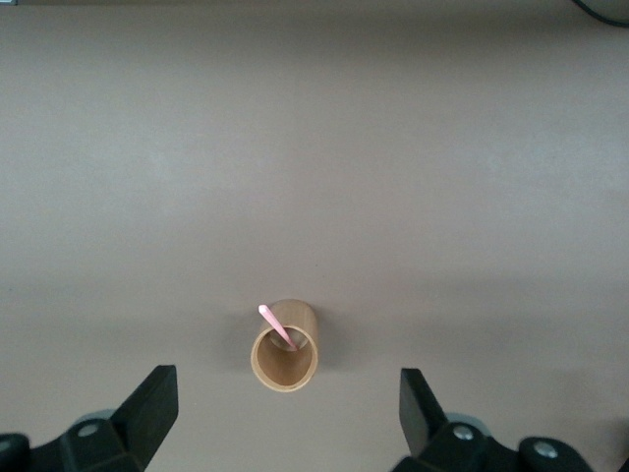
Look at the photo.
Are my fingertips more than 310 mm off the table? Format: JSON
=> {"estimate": true}
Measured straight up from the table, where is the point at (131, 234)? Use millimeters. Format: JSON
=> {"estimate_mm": 0}
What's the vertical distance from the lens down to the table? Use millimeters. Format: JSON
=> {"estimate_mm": 557}
